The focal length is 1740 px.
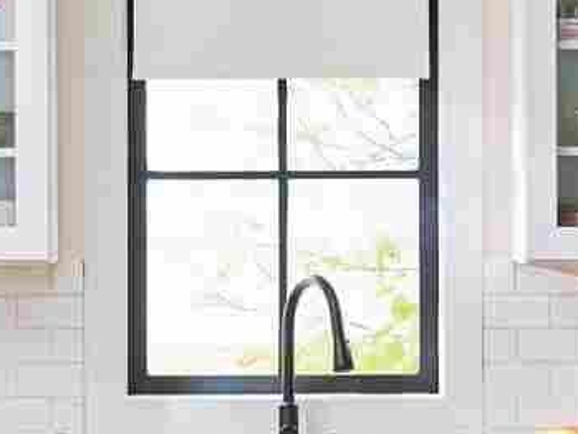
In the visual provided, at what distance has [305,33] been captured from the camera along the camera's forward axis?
4.27 metres

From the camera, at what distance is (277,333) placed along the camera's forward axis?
14.9 feet

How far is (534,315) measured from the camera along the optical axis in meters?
4.29

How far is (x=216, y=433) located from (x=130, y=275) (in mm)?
447

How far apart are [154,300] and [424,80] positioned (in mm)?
882

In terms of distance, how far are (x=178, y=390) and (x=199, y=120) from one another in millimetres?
712

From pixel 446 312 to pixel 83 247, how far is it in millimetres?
907

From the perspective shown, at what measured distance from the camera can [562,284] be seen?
430 centimetres

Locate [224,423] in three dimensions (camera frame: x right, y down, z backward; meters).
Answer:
(-0.16, 0.51, -4.27)

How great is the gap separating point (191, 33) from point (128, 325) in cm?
74

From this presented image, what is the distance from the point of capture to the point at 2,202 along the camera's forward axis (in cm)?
400

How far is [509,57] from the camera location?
169 inches

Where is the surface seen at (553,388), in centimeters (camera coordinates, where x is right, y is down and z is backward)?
(65, 42, -428)

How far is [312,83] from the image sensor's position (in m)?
4.59

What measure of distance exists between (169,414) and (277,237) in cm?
53

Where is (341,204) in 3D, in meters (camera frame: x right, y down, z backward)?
(0.14, -0.03, -4.59)

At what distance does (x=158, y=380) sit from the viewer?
14.3 ft

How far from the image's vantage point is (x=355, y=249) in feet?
15.5
